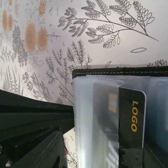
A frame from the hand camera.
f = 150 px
* **hand-frame displacement to the black card located at [132, 115] (m; use signs: + is right and down and forward):** [0.02, -0.02, -0.01]
